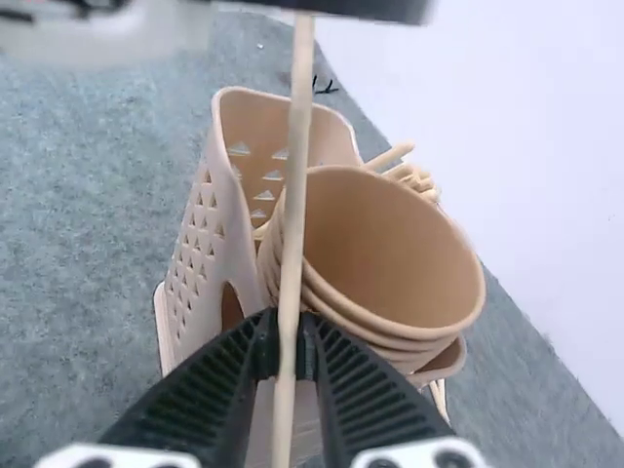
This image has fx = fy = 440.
Q1. Depth reading at the spot at pixel column 230, row 40, in centimetres?
A1. 66.5 cm

Q2. Who's closer to the camera, the spot at pixel column 166, row 90 or the spot at pixel column 233, row 387?
A2. The spot at pixel column 233, row 387

Q3. Check whether the distance from the camera to the spot at pixel column 63, row 419 is below 10 cm. Yes or no?
A3. No

Q4. Is the separation between the spot at pixel column 403, row 102 and the camera under 100 cm? Yes or no?
A4. Yes

Q5. Range to the spot at pixel column 558, row 383, in centimetres?
A5. 51.6 cm

Q6. what depth is the spot at pixel column 536, row 46 at
Give it in centimetres.
A6. 55.9 cm

